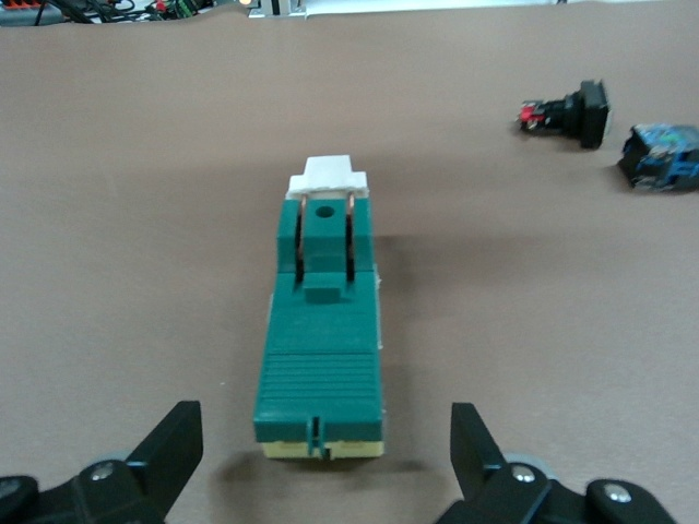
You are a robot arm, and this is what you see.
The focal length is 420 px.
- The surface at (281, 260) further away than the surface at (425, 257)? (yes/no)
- no
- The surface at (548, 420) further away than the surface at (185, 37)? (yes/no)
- no
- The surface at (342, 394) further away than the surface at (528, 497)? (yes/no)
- yes
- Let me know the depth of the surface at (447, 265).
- 0.23 m
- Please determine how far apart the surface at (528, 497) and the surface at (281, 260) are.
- 0.12 m
